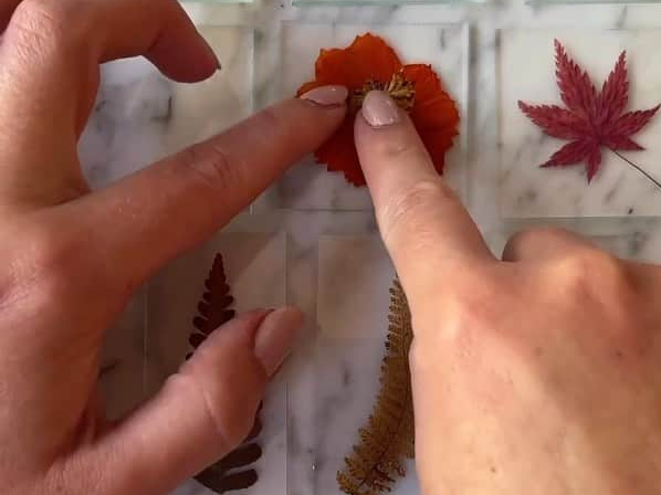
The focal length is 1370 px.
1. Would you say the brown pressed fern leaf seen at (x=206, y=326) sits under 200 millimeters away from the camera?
no
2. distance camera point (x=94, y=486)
298 millimeters
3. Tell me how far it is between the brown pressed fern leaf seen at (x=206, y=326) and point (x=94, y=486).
58 millimeters
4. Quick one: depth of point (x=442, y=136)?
339 millimeters
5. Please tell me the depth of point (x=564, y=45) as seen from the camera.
343 millimeters
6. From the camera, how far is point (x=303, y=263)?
342 millimeters
